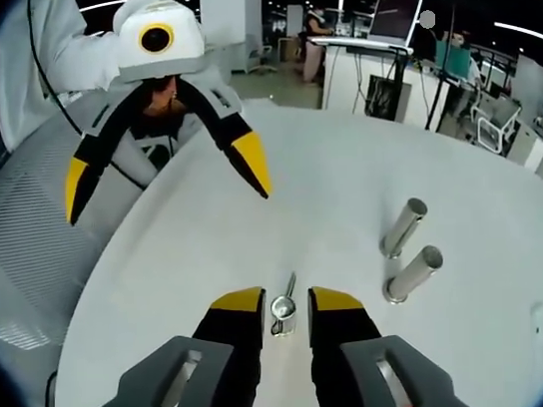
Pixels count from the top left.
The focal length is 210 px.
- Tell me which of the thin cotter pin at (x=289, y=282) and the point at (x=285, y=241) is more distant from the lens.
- The point at (x=285, y=241).
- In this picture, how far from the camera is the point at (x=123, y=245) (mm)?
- 196 mm.
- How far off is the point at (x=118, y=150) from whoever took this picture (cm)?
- 23.3 cm.
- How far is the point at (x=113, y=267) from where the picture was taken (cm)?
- 17.5 cm.
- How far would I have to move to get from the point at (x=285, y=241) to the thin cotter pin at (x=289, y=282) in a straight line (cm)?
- 4.3 cm.
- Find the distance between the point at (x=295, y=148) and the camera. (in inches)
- 12.4 in.
